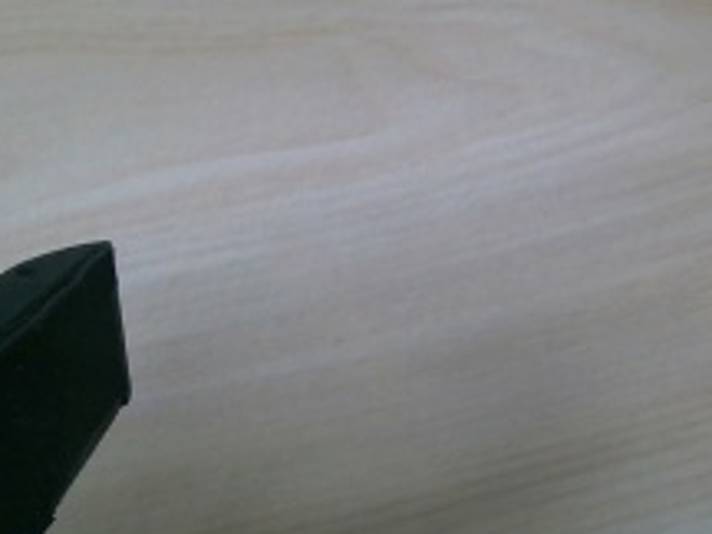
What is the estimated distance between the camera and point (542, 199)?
148mm

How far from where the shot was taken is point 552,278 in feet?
0.463

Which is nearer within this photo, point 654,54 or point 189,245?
point 189,245

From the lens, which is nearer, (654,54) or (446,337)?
(446,337)

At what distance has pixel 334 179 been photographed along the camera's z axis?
0.486ft

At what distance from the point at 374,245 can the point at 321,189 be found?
16 mm

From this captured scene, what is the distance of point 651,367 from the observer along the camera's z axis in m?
0.135

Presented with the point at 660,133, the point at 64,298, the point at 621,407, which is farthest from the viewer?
the point at 660,133

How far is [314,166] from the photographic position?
0.489 ft

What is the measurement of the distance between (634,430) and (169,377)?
8.6 cm

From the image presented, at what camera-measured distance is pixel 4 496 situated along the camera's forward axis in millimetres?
70

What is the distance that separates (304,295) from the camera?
0.139 m

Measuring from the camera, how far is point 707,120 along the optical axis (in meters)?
0.156

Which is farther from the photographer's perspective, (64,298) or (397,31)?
(397,31)

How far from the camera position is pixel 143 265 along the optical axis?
140 mm

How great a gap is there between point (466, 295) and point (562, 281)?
20 mm

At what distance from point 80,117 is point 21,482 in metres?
0.099

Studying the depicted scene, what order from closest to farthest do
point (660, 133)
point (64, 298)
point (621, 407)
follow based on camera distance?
point (64, 298) < point (621, 407) < point (660, 133)

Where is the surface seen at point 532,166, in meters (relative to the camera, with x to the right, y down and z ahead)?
(0.038, -0.022, 0.151)

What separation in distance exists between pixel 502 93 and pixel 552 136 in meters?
0.015

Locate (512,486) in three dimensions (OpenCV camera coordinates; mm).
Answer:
(28, 39, 126)

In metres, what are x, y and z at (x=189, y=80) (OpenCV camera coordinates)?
(-0.036, -0.041, 0.156)

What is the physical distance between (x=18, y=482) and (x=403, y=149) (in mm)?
101
